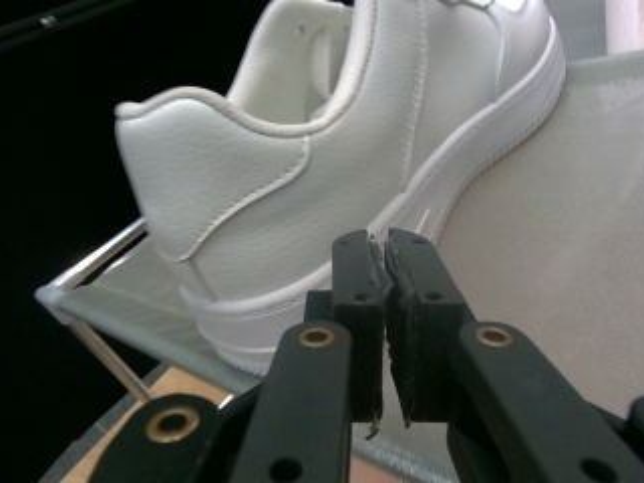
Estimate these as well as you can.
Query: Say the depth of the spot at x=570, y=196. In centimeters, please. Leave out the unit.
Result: 17.6
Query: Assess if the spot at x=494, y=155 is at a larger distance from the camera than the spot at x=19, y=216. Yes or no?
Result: No.
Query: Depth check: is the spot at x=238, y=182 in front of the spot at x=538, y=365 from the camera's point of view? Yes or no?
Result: No.
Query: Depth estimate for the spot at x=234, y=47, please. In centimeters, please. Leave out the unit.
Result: 125.5
